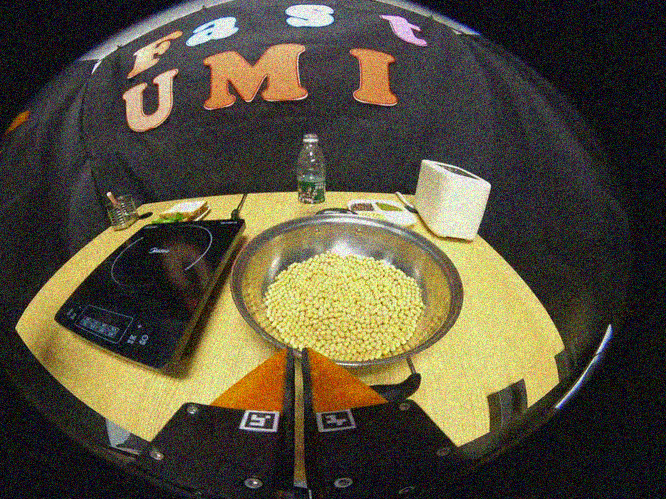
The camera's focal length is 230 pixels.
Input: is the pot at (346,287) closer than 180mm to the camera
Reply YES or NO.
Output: NO
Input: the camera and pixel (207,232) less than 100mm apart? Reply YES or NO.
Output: NO
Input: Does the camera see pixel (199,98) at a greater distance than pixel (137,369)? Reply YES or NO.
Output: YES
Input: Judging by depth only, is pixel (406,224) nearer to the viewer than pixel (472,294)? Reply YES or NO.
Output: NO
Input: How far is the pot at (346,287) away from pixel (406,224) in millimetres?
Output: About 289mm, straight-line.
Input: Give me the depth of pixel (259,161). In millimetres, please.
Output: Estimated at 678mm.
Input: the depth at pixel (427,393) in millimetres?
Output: Its depth is about 164mm.
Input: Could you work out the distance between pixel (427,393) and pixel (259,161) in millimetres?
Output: I'd say 796mm.
